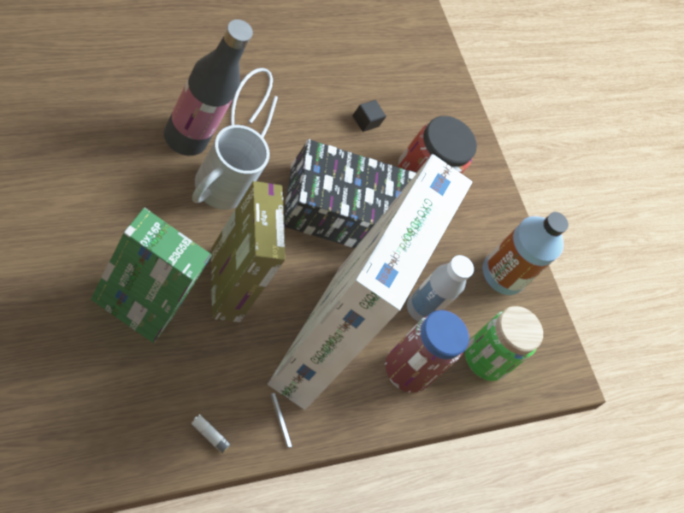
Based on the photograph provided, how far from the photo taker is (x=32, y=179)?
1590 millimetres

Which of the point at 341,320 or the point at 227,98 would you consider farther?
the point at 227,98

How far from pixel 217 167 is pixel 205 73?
117mm

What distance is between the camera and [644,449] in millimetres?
2722

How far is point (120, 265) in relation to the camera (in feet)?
4.788

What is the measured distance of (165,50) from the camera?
1761 mm

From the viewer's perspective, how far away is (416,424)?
1633 millimetres

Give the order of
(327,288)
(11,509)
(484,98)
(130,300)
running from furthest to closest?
(484,98), (327,288), (130,300), (11,509)

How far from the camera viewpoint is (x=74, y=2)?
5.713 feet

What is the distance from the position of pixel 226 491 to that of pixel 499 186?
2.670ft

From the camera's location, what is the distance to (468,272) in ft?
5.323

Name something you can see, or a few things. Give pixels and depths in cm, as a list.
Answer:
- box [339,193]: 167.3 cm

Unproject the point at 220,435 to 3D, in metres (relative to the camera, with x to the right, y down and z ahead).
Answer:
(-0.141, 0.207, 1.510)

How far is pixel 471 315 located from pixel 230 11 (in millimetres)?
545

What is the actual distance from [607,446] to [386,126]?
3.712 ft

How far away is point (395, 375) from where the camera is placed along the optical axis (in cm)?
162.9

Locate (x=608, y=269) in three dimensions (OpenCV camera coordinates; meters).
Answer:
(0.596, 0.030, 2.921)

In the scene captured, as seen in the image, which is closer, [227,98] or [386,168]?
[227,98]
